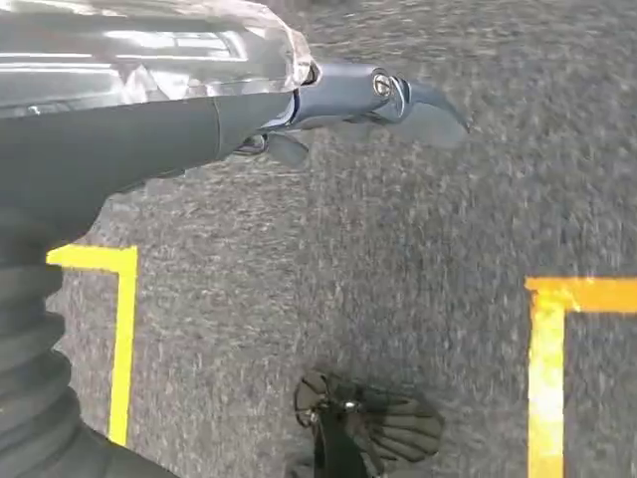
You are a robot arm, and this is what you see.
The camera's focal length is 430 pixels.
Input: Who's farther from the camera here, the surface at 405,236 or the surface at 239,338?
Output: The surface at 239,338.
Input: Who's farther from the camera here, the surface at 521,69 or the surface at 278,376?
Output: The surface at 278,376.
Input: What's the z-distance of the carpet seen at 572,149 from the camera?
Output: 234mm.
Input: Give me the depth of the surface at 450,322.
Output: 252mm.
